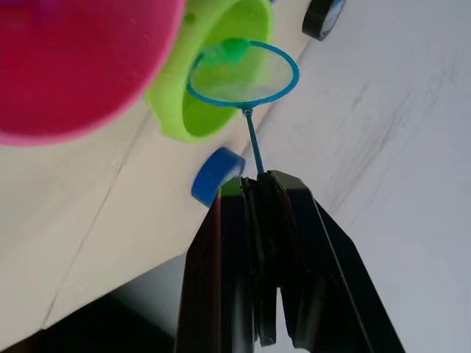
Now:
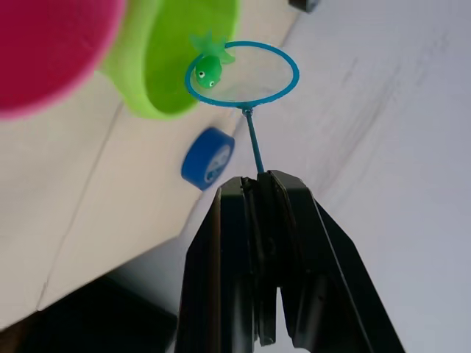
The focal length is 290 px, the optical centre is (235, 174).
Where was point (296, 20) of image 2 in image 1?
[307, 46]
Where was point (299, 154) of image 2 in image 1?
[308, 176]
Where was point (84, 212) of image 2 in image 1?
[97, 229]
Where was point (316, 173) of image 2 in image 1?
[324, 196]
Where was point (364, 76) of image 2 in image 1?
[374, 102]
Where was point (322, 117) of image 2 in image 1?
[332, 140]
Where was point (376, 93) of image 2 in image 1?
[385, 119]
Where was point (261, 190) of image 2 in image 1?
on the gripper
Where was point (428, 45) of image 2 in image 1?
[437, 74]
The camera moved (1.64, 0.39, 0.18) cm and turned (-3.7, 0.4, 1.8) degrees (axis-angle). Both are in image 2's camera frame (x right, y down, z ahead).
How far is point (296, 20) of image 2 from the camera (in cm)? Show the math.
Match in image 1: (307, 46)
Lens distortion: small
With the camera's turn undone = (307, 46) rotated by (3.7, -0.4, -1.8) degrees = (303, 21)
Parallax in x = 303 - 296 = 7 px, too small to triangulate
Depth: about 64.0 cm
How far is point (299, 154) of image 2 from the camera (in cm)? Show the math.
Match in image 1: (308, 176)
Lens distortion: small
With the camera's turn undone = (308, 176) rotated by (3.7, -0.4, -1.8) degrees = (306, 155)
Parallax in x = 306 - 299 = 7 px, too small to triangulate
Depth: about 68.2 cm
